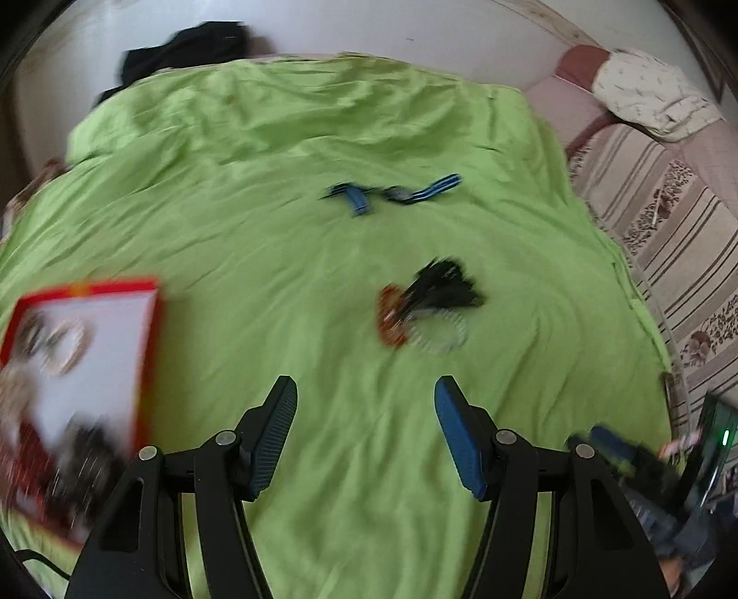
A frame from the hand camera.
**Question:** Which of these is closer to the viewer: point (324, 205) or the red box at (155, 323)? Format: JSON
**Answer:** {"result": "red box at (155, 323)"}

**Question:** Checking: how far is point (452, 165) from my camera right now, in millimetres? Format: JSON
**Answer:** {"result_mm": 449}

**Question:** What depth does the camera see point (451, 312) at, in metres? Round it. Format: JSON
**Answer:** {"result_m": 0.29}

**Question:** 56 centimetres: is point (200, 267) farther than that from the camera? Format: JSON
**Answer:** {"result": false}

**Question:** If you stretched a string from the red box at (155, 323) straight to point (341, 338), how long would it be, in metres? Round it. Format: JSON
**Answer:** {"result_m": 0.18}

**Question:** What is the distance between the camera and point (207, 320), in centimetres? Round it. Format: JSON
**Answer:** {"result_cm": 24}

